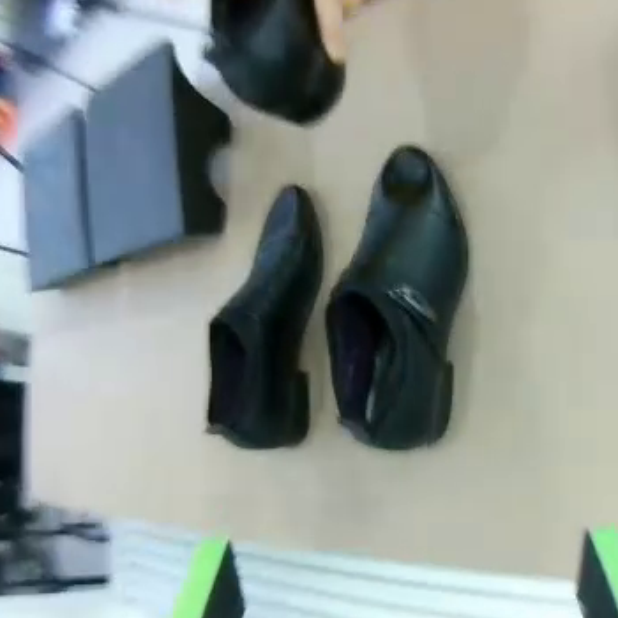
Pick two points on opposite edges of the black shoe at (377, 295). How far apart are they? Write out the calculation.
Actual size ≈ 10.4 cm
Endpoints: (334, 290), (457, 305)
Size in pixels = √((457 - 334)² + (305 - 290)²) = 124 px
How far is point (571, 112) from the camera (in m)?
0.503
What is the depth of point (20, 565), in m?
2.912
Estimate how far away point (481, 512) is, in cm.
51.3
